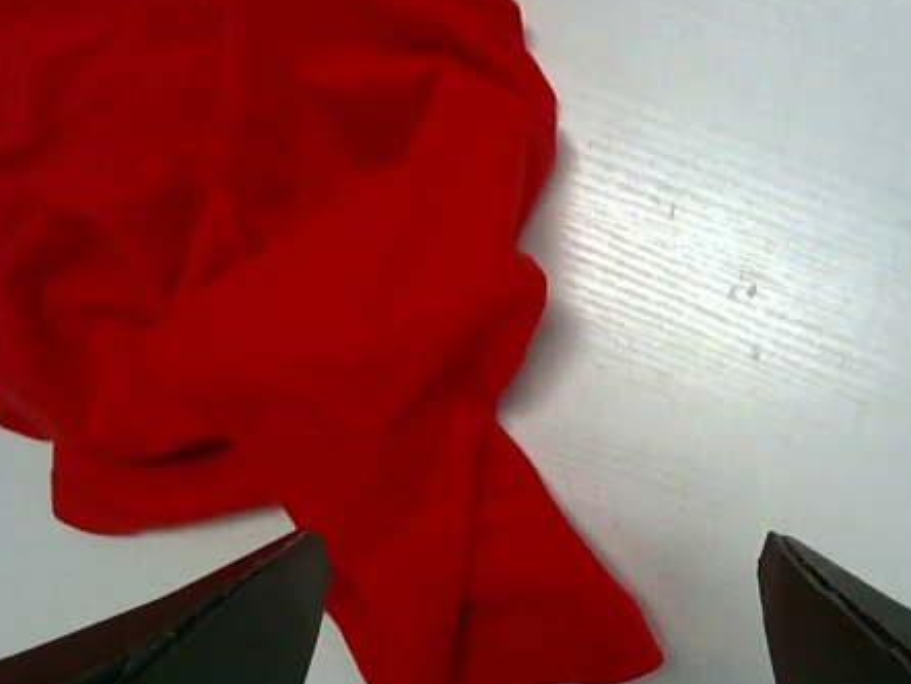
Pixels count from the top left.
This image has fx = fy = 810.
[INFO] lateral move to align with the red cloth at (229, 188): Left 0.13 metres.
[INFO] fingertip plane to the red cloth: 0.19 metres.
